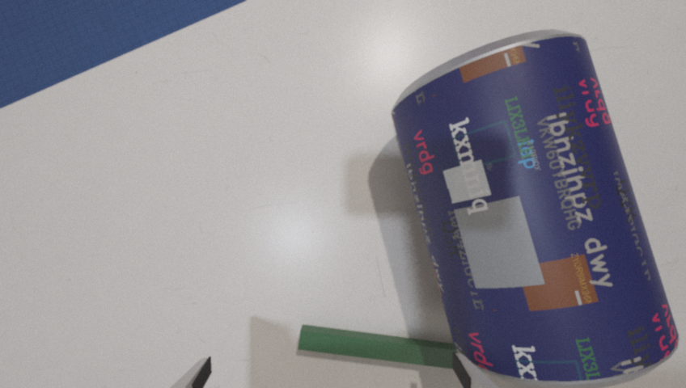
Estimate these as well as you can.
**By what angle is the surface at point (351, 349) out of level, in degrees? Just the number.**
0

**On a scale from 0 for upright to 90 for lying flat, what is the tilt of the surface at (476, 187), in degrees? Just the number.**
49

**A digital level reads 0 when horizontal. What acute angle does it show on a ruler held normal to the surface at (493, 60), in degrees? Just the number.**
69

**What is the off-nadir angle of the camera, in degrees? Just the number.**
4

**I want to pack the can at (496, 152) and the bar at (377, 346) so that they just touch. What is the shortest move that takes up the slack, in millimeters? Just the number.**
11

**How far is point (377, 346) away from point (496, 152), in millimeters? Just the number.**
106

